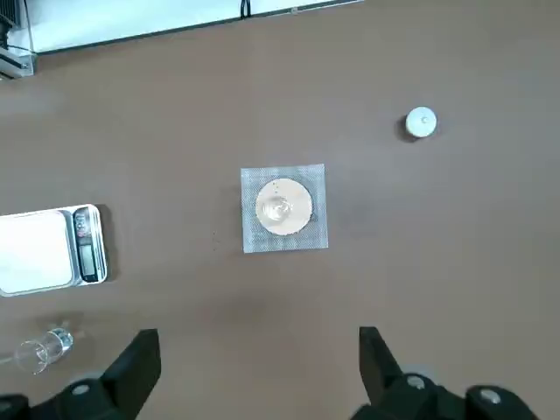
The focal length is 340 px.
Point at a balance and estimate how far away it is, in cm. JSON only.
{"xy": [48, 249], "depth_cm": 61.2}
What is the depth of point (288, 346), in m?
0.630
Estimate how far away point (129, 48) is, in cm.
64.1
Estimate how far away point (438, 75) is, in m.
0.614
